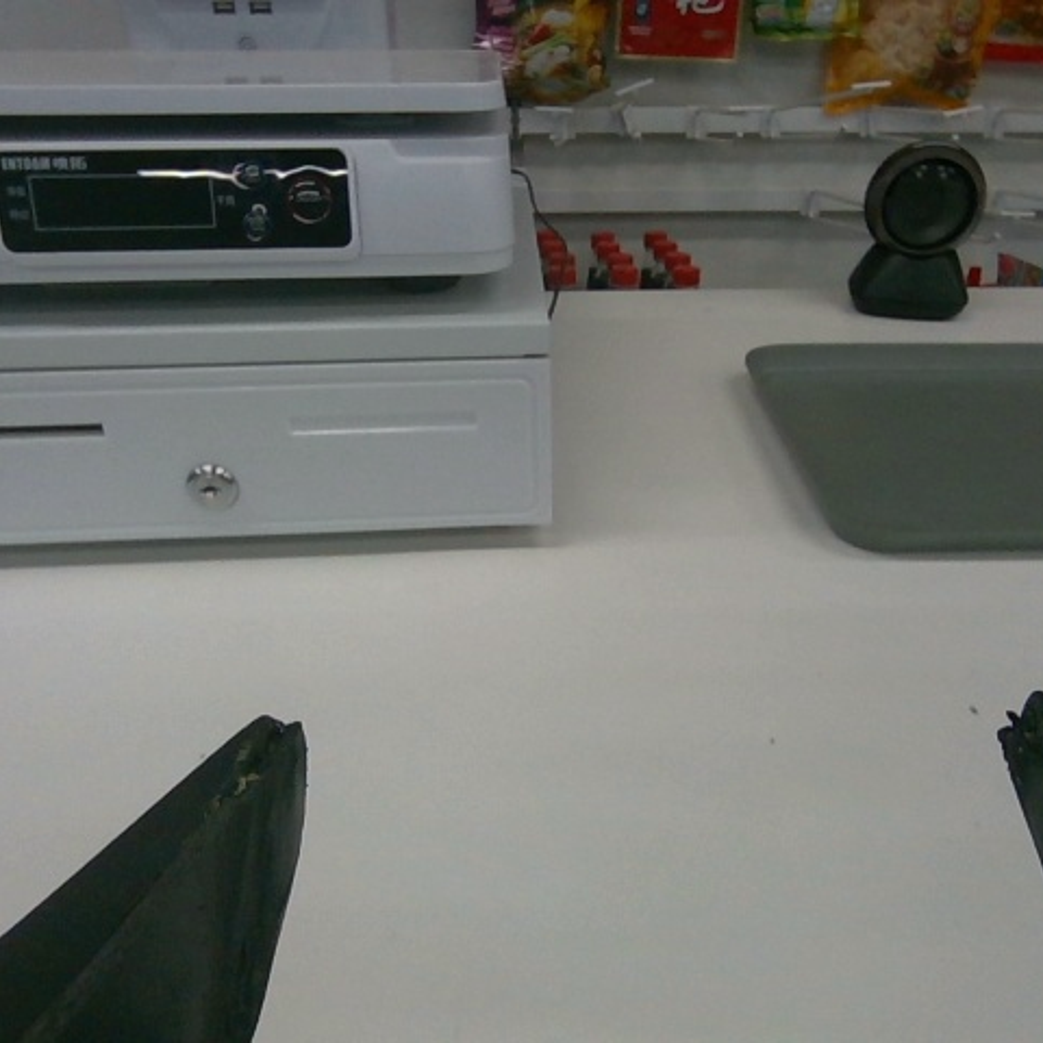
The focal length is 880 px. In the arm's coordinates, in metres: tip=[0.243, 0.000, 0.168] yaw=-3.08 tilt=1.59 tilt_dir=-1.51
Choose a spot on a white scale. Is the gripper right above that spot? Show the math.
White scale: pixel (187, 183)
Going straight down, the gripper lands: below the picture
Error right in the picture ≈ -0.149 m
Error up in the picture ≈ 0.276 m
Picture right, in the arm's axes = (cos(yaw), sin(yaw)) = (cos(-3.08), sin(-3.08)) = (-0.998, -0.062)
Picture up, in the arm's axes = (-sin(yaw), cos(yaw)) = (0.062, -0.998)
Move = error right * picture right + error up * picture up = -0.149 * (-0.998, -0.062) + 0.276 * (0.062, -0.998) = (0.166, -0.266) m
Target = tip + move = (0.243, 0.000) + (0.166, -0.266) = (0.409, -0.266) m
Distance to move = sqrt(0.166^2 + (-0.266)^2) = 0.314 m
Lined up (within 0.02 m)? 0.314 >= 0.02, so no
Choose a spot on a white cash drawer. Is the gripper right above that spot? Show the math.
White cash drawer: pixel (209, 446)
Going straight down, the gripper lands: below the picture
Error right in the picture ≈ -0.160 m
Error up in the picture ≈ 0.270 m
Picture right, in the arm's axes = (cos(yaw), sin(yaw)) = (cos(-3.08), sin(-3.08)) = (-0.998, -0.062)
Picture up, in the arm's axes = (-sin(yaw), cos(yaw)) = (0.062, -0.998)
Move = error right * picture right + error up * picture up = -0.160 * (-0.998, -0.062) + 0.270 * (0.062, -0.998) = (0.176, -0.260) m
Target = tip + move = (0.243, 0.000) + (0.176, -0.260) = (0.419, -0.260) m
Distance to move = sqrt(0.176^2 + (-0.260)^2) = 0.314 m
Lined up (within 0.02 m)? 0.314 >= 0.02, so no
